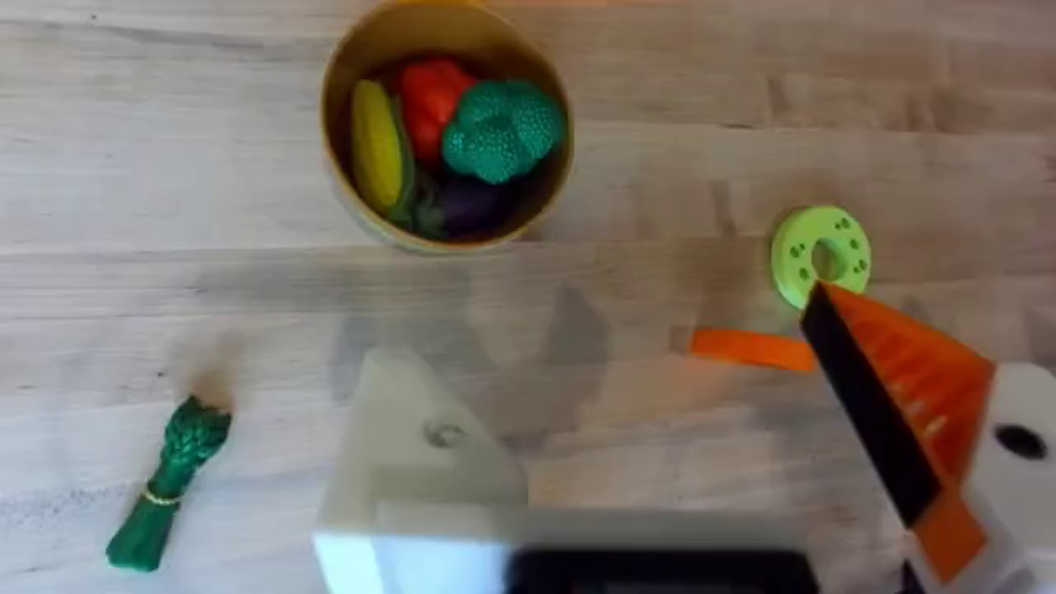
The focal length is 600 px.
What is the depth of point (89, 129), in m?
0.38
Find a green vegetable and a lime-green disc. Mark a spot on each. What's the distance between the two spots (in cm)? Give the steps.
Green vegetable: at (504, 132), depth ≈ 34.2 cm
Lime-green disc: at (819, 225), depth ≈ 50.8 cm
Offset in the image plane ≈ 26.3 cm
Depth offset = 50.8 - 34.2 = 16.6 cm
Total distance = √(offset in the image plane² + depth offset²) = √(26.3² + 16.6²) = 31.1 cm
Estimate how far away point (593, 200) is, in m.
0.47
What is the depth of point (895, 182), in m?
0.56
